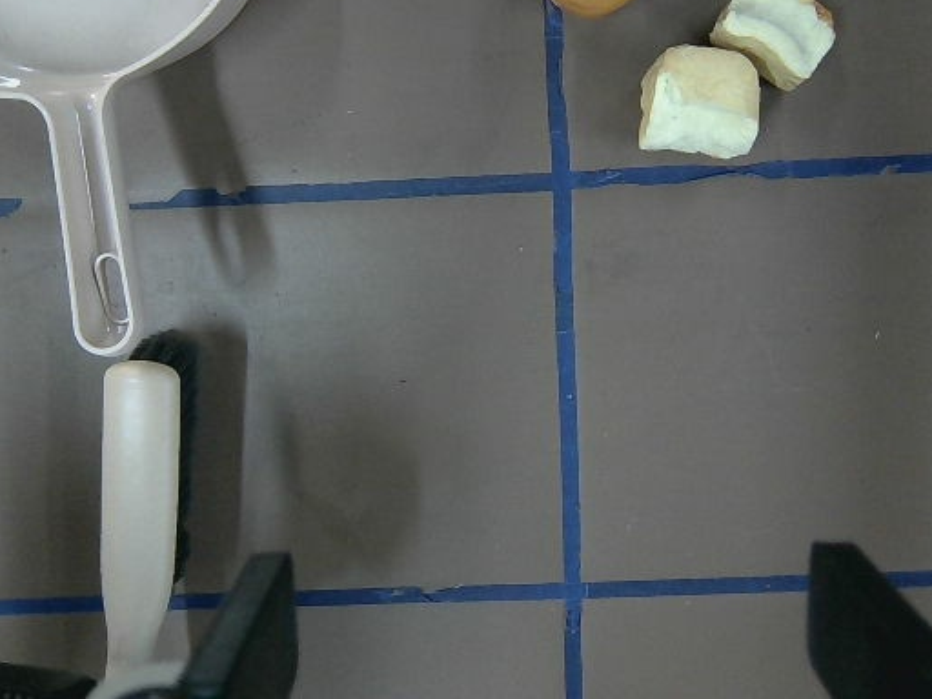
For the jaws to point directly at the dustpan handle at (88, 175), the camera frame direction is up.
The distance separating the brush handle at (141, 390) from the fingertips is 32.3 centimetres.
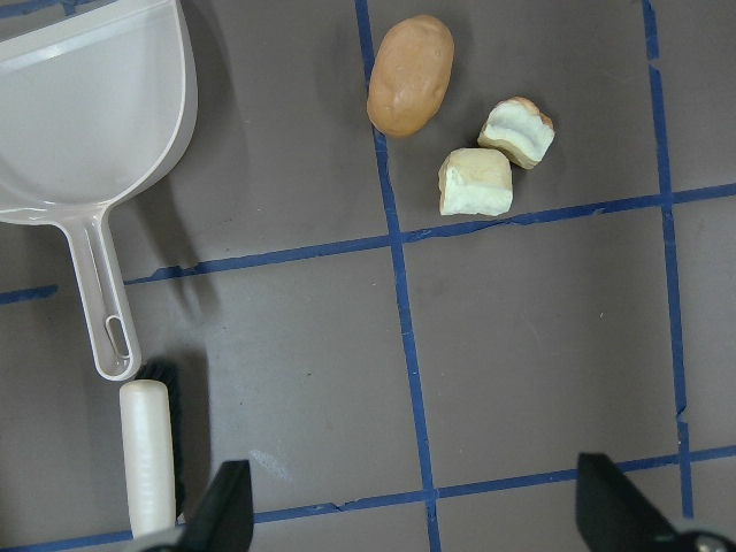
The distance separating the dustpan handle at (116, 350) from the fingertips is 30.7 centimetres.
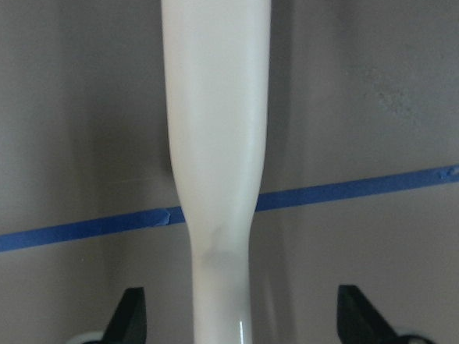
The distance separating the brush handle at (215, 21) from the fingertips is 11.5 centimetres.
